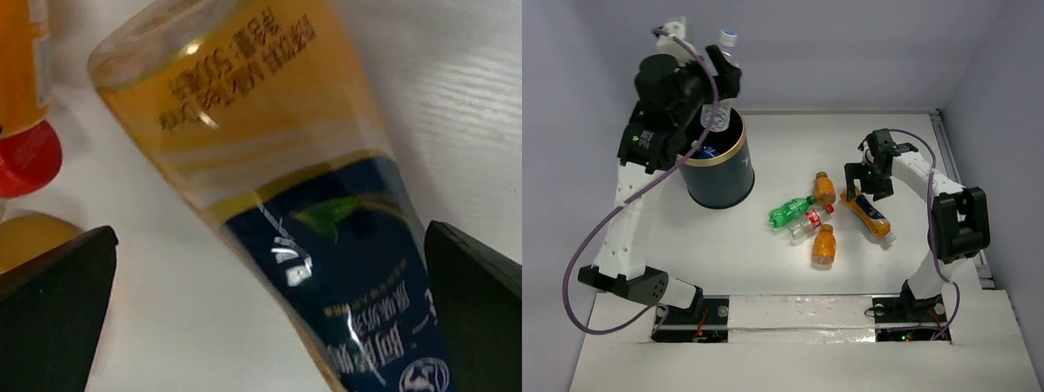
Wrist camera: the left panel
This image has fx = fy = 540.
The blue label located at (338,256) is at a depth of 15.2 centimeters.
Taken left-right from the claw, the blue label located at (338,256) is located 1.9 centimeters right.
